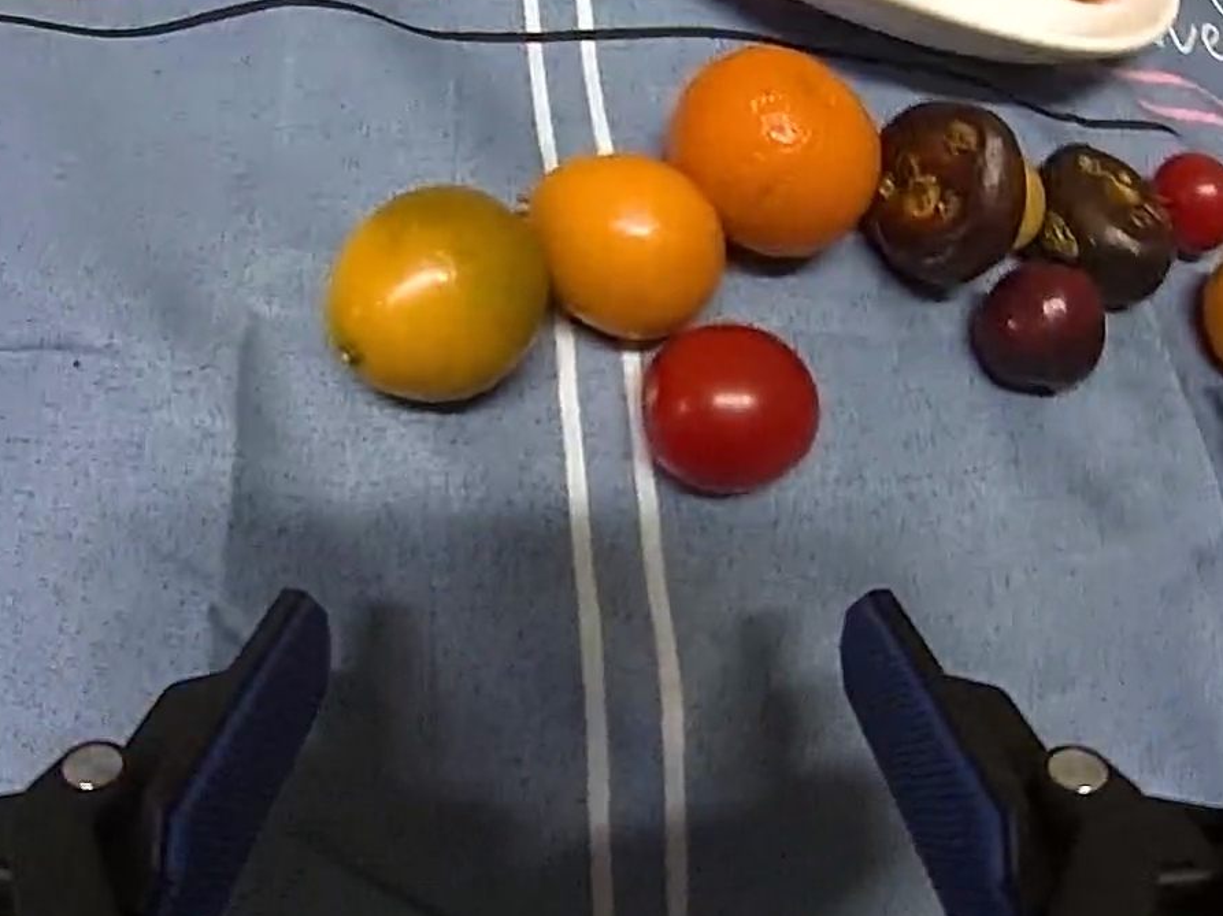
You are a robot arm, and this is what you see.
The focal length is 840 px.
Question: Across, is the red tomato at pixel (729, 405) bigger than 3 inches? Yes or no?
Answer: no

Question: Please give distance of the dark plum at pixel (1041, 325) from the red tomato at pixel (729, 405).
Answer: Estimated: 3.1 inches.

